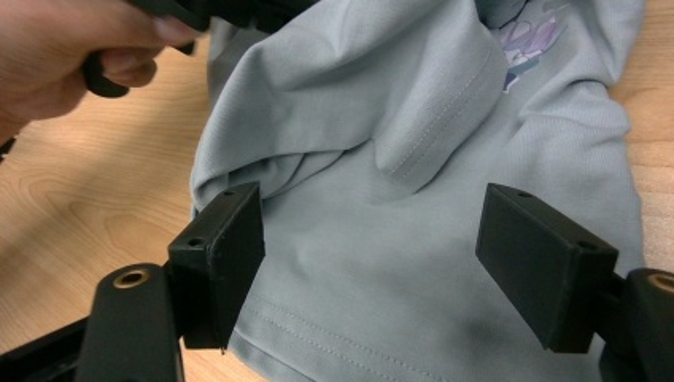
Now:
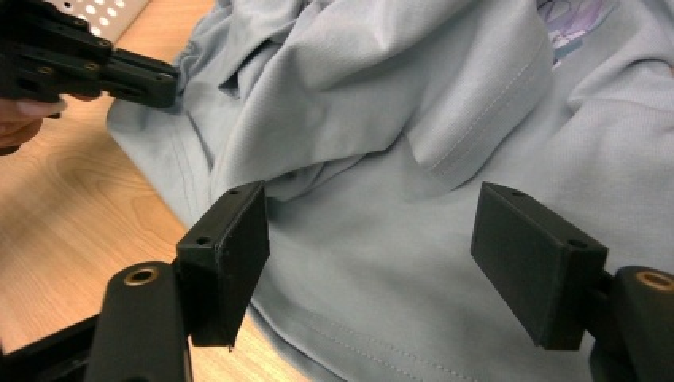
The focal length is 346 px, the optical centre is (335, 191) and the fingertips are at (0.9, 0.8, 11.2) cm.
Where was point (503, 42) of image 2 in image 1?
[450, 56]
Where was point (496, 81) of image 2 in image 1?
[446, 92]
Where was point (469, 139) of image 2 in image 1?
[424, 145]
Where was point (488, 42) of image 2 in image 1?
[437, 55]
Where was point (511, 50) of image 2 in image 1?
[457, 63]
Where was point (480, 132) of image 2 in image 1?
[435, 139]
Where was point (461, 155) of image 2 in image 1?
[418, 160]
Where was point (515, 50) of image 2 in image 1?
[462, 63]
